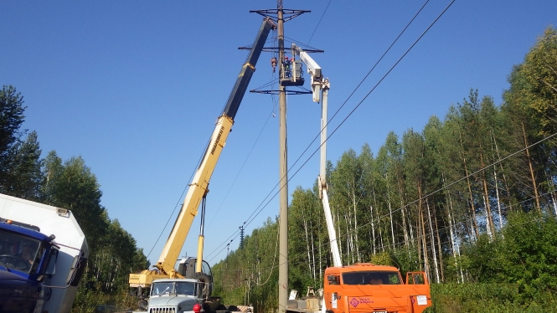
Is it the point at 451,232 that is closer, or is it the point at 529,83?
the point at 529,83

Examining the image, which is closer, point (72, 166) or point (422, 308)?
point (422, 308)

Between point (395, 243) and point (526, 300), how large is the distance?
24.1 meters

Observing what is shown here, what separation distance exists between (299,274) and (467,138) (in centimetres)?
2078

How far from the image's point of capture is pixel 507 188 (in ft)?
105

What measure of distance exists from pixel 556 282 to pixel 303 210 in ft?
107

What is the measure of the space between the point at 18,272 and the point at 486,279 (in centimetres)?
2742

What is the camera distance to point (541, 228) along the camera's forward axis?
21.0m

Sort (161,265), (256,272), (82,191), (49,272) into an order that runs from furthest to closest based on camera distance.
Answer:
(256,272), (82,191), (161,265), (49,272)

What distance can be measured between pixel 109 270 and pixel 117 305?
168 feet

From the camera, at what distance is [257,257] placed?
79.4 m

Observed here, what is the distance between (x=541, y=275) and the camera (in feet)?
65.9

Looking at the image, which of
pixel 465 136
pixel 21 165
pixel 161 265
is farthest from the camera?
pixel 465 136

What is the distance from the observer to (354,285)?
41.5ft

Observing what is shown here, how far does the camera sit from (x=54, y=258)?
8.62 meters

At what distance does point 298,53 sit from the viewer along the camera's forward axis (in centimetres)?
2214

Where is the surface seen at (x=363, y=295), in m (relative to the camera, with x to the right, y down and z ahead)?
(2.45, 3.98, 12.16)

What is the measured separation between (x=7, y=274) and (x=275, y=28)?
19.6 m

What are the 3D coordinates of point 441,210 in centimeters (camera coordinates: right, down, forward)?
(1592, 527, 4146)

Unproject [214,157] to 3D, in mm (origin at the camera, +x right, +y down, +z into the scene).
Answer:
(-2805, 55, 18314)

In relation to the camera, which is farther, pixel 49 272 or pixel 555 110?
pixel 555 110

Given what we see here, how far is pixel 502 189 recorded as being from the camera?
108ft

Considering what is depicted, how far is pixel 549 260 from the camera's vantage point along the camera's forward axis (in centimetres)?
2030
